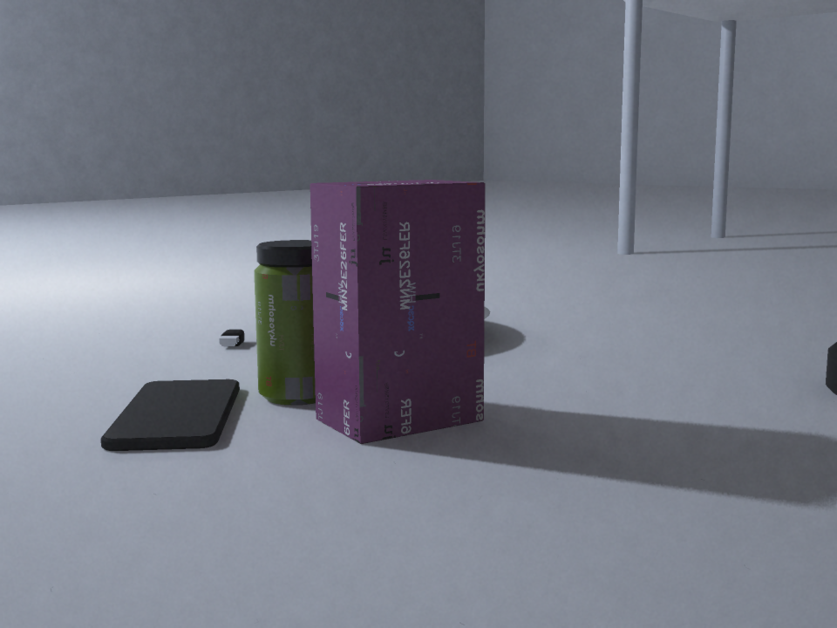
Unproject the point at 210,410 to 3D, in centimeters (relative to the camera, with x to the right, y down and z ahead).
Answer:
(-14.7, 6.8, 66.5)

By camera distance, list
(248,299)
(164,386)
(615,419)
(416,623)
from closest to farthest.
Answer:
(416,623) → (615,419) → (164,386) → (248,299)

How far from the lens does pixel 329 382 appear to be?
2.116 ft

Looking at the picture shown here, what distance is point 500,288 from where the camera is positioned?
4.189 ft

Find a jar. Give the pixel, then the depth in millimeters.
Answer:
(285, 322), 690 millimeters

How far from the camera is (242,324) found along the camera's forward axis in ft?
3.384

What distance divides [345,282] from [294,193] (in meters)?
3.304

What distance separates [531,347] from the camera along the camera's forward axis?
904mm

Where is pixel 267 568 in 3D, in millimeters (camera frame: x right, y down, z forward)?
(-70, 117, 435)

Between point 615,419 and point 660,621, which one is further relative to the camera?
point 615,419

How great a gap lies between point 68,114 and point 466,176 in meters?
2.234

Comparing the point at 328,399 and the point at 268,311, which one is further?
the point at 268,311

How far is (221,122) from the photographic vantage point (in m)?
3.766

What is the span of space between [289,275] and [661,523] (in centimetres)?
32.6

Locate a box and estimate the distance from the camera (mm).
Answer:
(398, 305), 613 mm

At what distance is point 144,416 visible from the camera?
651mm

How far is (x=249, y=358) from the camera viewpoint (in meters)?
0.866

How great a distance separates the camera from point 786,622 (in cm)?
38.3

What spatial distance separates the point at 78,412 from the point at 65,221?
1.928 metres
